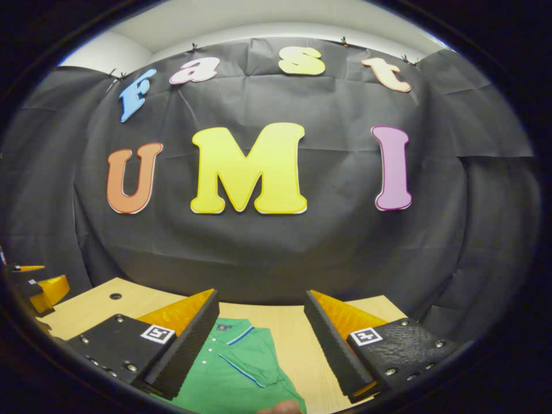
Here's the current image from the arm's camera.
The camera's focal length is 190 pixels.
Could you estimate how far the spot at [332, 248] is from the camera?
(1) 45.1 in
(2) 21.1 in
(2)
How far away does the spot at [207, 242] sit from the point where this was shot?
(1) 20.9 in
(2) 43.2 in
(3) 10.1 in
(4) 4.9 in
(1)
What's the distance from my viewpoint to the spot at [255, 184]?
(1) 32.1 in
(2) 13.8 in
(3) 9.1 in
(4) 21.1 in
(4)
